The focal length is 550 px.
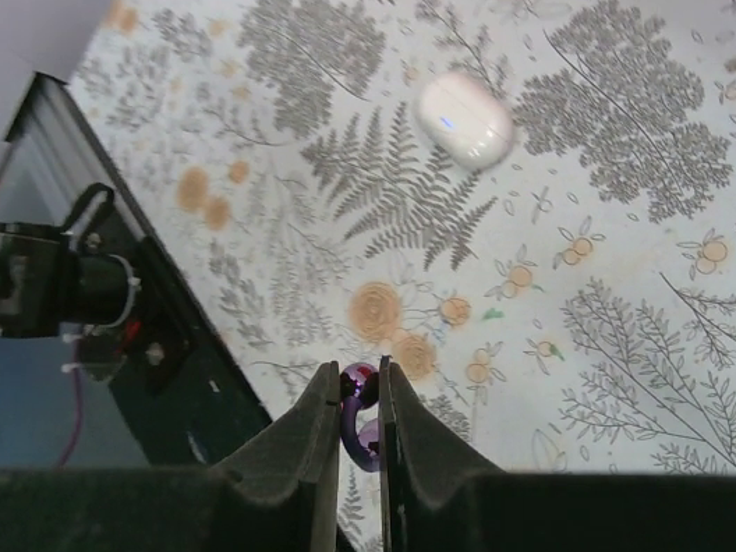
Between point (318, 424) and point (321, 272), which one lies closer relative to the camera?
point (318, 424)

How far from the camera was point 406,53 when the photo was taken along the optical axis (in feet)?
1.224

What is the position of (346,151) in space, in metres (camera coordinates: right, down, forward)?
(-0.015, -0.087, 0.389)

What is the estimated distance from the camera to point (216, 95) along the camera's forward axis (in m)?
0.472

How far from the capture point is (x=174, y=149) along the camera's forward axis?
1.619 ft

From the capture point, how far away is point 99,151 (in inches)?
22.15

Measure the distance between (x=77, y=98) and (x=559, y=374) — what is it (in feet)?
1.876

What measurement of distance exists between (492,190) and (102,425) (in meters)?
0.415

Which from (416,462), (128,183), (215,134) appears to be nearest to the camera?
(416,462)

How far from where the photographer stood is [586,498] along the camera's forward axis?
0.106 ft

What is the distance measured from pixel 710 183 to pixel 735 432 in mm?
119

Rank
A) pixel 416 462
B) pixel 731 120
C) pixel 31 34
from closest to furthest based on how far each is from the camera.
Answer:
pixel 416 462, pixel 731 120, pixel 31 34

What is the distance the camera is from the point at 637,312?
0.276 meters

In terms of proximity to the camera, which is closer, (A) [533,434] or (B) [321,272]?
(A) [533,434]

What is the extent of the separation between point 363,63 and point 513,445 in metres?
0.274

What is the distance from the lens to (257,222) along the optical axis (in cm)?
42.8

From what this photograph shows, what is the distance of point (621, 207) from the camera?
28.7 centimetres

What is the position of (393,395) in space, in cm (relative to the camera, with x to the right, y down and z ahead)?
(0.5, 2.5, 11.3)

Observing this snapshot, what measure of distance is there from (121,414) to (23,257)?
0.579ft

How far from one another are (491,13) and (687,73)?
122 mm

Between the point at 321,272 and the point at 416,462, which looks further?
the point at 321,272

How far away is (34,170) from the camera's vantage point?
63.2cm

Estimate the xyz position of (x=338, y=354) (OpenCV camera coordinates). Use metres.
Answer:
(-0.020, 0.054, 0.371)
